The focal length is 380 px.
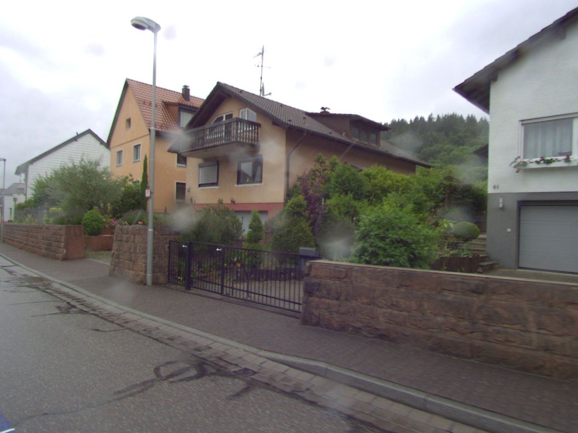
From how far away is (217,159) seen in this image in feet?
68.3

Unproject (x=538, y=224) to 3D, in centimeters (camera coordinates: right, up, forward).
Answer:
(772, -24, 1199)

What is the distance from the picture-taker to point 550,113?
37.9 ft

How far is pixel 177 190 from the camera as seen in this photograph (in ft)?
108

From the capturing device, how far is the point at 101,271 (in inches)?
454

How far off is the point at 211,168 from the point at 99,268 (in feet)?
32.4

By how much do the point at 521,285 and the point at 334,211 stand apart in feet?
15.8

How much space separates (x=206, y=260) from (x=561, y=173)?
1063cm

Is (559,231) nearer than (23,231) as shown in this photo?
Yes

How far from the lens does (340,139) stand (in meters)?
18.3

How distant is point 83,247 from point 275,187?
28.0 feet

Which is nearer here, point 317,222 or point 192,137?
point 317,222

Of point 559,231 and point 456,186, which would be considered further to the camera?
point 456,186

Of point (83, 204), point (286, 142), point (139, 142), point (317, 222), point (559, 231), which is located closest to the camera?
point (317, 222)

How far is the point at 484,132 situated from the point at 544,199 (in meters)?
2.70

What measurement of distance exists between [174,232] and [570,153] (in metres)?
11.2

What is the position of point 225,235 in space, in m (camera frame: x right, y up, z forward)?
(-1.91, -0.56, 11.27)

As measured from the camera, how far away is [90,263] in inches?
527

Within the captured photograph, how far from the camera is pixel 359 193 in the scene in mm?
14734

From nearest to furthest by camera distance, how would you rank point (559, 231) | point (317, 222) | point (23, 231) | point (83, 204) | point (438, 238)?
1. point (438, 238)
2. point (317, 222)
3. point (559, 231)
4. point (83, 204)
5. point (23, 231)

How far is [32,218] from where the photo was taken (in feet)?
76.8

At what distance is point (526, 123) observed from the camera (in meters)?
12.1

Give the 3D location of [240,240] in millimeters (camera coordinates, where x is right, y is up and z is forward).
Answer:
(-1529, -723, 11655)
